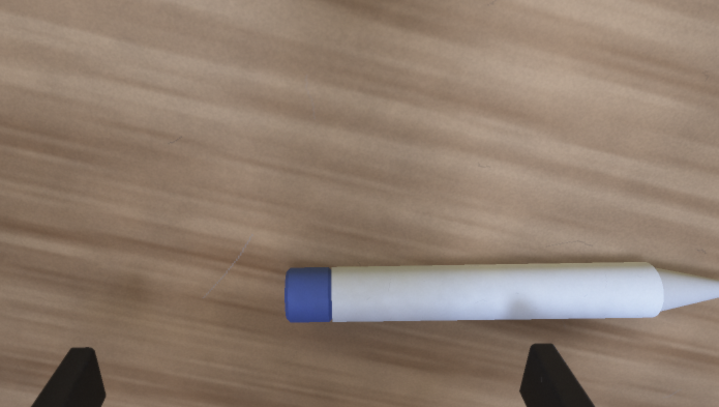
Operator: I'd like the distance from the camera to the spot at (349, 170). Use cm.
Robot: It's roughly 14.3 cm from the lens.
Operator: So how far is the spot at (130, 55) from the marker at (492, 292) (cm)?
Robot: Best guess: 11.5 cm.
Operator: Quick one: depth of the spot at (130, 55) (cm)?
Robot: Looks like 12.6 cm.
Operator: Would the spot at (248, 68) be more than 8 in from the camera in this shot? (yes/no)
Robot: no
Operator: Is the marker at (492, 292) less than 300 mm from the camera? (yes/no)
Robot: yes
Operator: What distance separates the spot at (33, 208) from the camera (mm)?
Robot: I'd estimate 144 mm.
